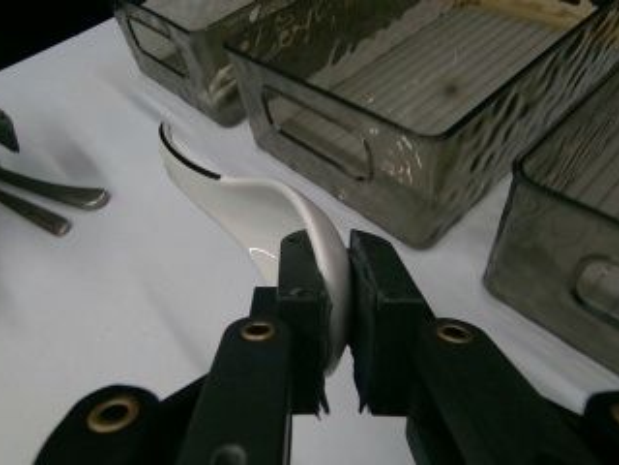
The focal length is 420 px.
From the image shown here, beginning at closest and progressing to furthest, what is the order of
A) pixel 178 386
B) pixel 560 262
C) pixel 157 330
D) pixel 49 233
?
pixel 560 262 < pixel 178 386 < pixel 157 330 < pixel 49 233

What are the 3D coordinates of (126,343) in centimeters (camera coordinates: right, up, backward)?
(-9.6, -5.9, -21.6)

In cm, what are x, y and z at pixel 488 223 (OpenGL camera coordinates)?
(9.5, 0.5, -23.0)

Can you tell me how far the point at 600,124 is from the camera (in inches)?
8.45

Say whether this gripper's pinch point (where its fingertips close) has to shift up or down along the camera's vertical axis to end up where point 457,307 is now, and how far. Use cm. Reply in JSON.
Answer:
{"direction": "down", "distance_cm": 2.9}

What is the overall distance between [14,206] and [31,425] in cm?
16.8

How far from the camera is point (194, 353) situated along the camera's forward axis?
0.21 metres

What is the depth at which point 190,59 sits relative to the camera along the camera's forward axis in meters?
0.28

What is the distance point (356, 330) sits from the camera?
0.285 feet

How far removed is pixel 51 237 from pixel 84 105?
160mm

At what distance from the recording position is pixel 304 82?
0.21 metres

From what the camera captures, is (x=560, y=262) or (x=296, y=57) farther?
(x=296, y=57)

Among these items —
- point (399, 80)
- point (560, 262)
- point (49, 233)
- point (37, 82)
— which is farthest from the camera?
point (37, 82)

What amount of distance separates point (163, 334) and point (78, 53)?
384mm

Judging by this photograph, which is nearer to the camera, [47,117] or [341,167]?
[341,167]

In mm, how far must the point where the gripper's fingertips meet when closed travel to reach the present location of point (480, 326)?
117

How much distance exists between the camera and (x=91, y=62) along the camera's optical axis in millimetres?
427

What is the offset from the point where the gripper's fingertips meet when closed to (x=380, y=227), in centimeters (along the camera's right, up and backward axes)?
(3.6, 0.9, -12.6)

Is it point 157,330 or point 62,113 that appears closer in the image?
point 157,330

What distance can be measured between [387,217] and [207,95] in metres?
0.17

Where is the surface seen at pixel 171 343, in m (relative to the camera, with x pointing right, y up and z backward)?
(-0.071, -0.057, -0.213)

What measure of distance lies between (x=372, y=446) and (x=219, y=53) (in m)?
0.25

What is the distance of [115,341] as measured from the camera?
0.22 m

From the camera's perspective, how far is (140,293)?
235 mm

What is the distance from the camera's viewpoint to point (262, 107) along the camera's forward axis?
25.5 centimetres

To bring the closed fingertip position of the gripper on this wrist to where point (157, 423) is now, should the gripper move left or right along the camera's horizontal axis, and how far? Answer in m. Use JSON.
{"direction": "left", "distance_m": 0.024}

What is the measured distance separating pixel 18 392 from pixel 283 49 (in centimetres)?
25.4
